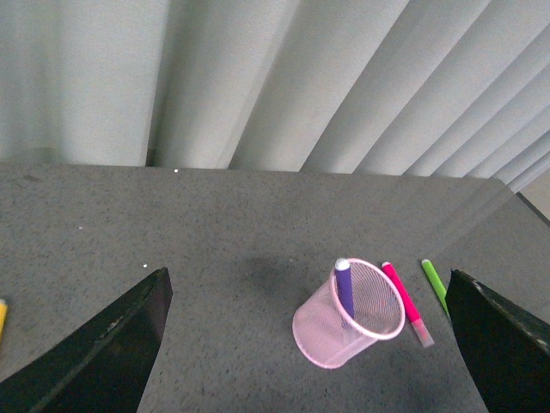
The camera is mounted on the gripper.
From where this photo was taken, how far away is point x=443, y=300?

Approximately 21.1 inches.

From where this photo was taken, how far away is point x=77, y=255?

Approximately 13.6 inches.

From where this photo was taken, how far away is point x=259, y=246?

Approximately 18.1 inches.

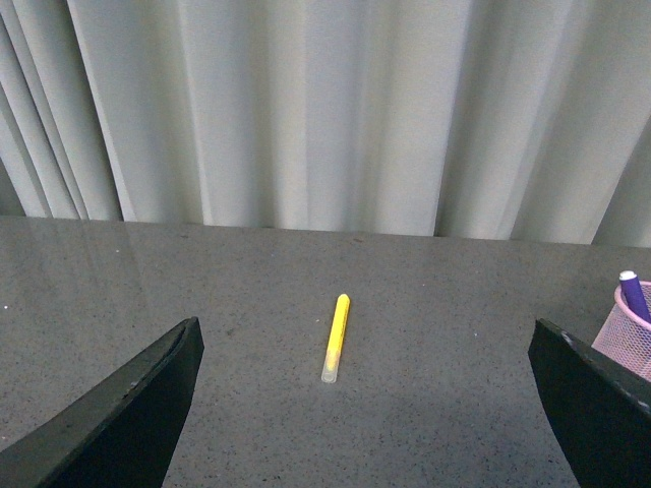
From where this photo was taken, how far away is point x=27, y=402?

Approximately 15.0 inches.

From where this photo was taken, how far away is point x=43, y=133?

Approximately 23.7 inches.

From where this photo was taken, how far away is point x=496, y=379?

Approximately 16.8 inches.

